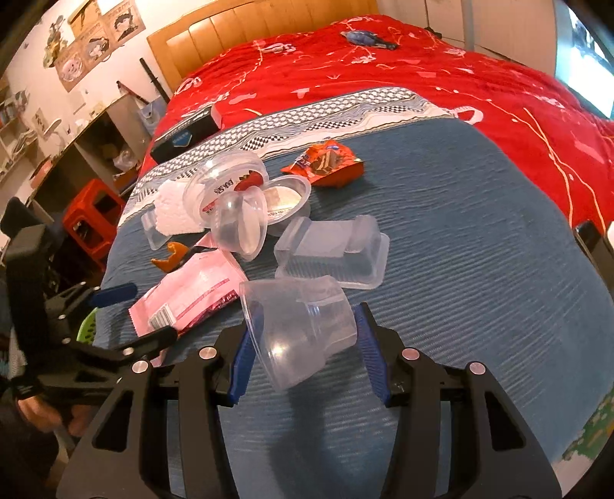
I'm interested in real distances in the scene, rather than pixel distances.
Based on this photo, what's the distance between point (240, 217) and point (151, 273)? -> 14.8 centimeters
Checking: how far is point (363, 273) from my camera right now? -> 16.3 centimeters
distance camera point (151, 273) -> 23.9 centimeters
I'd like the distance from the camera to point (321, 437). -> 11.1 centimeters
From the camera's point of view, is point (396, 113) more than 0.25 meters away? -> yes
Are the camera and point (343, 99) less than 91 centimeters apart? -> yes
